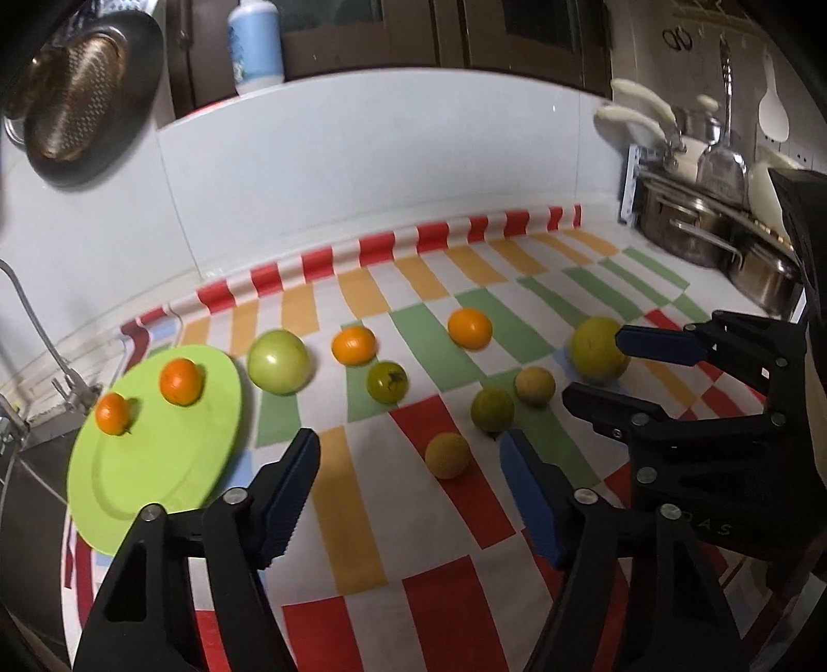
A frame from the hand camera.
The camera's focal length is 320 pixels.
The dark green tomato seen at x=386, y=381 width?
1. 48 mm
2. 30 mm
2. 30 mm
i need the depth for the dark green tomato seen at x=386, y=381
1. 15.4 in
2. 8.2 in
2. 8.2 in
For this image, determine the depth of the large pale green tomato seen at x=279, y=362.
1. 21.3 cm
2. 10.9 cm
1. 21.3 cm
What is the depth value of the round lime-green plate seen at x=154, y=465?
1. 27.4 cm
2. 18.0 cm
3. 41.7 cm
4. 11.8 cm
2. 18.0 cm
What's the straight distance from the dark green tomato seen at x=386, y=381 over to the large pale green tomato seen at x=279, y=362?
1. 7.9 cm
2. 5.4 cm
1. 7.9 cm
